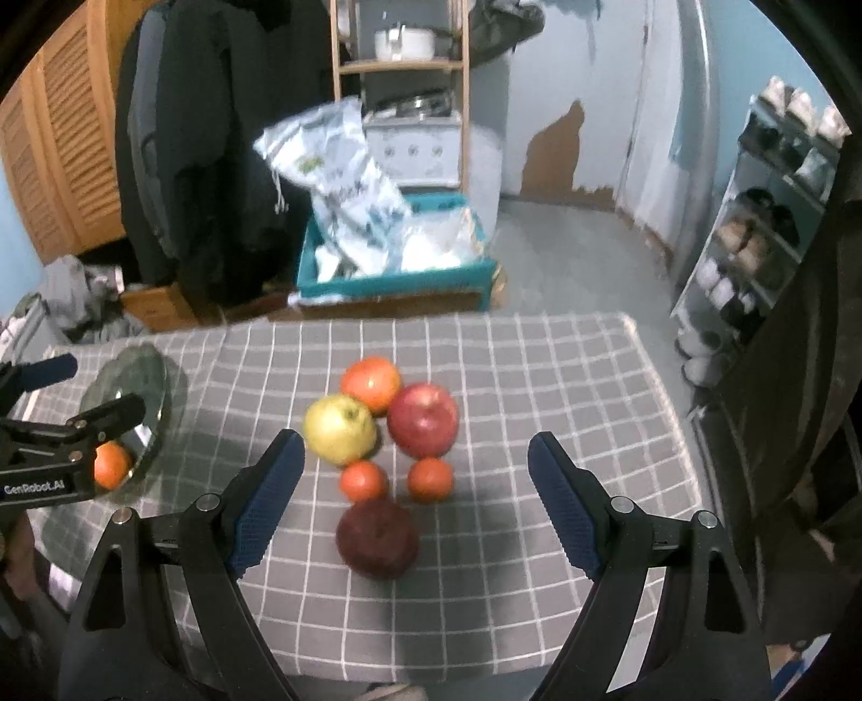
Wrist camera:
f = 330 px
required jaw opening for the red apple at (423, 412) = 66 mm
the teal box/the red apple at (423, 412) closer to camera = the red apple
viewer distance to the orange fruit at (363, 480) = 281 mm
